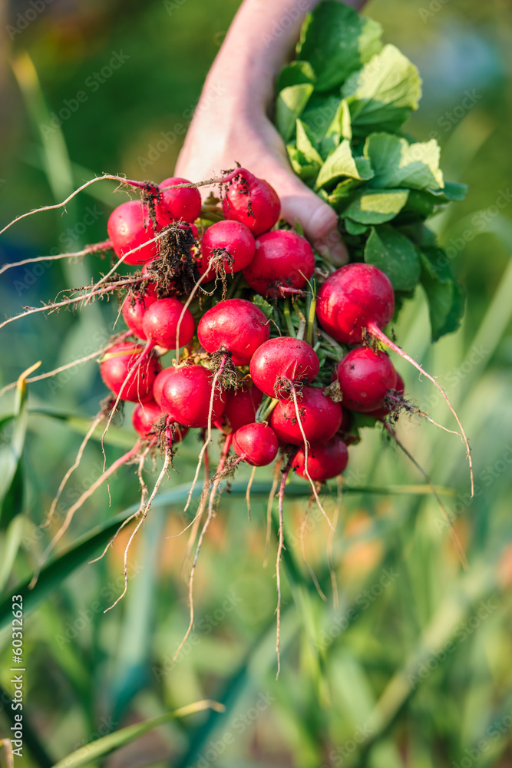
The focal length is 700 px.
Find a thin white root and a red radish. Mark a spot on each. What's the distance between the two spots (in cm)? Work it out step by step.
Thin white root: pixel (279, 573), depth ≈ 28.2 cm
Red radish: pixel (367, 314), depth ≈ 29.7 cm
Offset in the image plane ≈ 11.2 cm
Depth offset = 29.7 − 28.2 = 1.5 cm
Distance = √(offset in the image plane² + depth offset²) = √(11.2² + 1.5²) = 11.3 cm
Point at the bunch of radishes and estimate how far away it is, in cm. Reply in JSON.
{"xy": [246, 332], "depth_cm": 28.2}
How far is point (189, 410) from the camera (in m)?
0.29
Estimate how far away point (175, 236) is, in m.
0.28
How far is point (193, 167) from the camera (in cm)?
35.0
